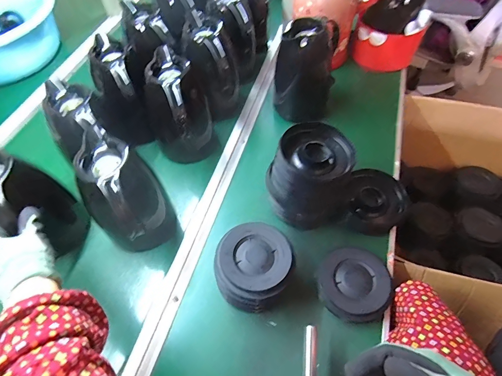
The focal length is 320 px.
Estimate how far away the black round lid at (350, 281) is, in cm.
52.2
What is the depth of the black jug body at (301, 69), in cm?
70.1
